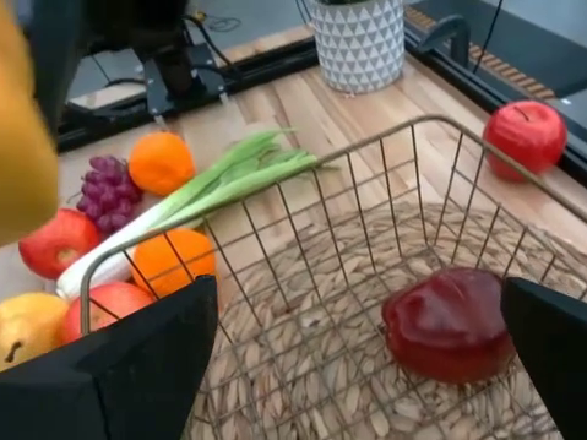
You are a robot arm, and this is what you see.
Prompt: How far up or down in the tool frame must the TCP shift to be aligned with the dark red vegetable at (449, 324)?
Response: 9.6 cm down

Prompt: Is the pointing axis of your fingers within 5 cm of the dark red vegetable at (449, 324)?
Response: No

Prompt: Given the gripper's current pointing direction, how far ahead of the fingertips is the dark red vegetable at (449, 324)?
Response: 12.2 cm

